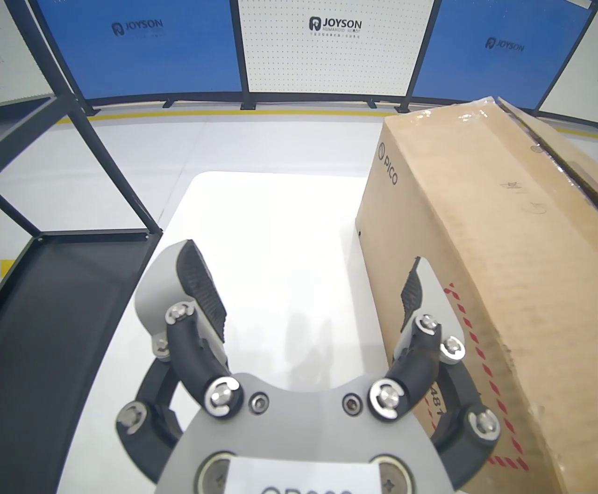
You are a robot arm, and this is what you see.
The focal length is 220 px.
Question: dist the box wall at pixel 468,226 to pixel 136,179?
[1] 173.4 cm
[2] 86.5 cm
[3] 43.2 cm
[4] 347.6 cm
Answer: 1

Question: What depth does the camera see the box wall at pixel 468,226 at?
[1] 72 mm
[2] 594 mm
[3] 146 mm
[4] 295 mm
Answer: 3

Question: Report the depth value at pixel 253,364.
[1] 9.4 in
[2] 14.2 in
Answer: 1

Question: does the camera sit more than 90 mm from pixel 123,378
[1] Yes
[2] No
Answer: 1

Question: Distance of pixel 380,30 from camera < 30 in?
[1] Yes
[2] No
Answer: 2

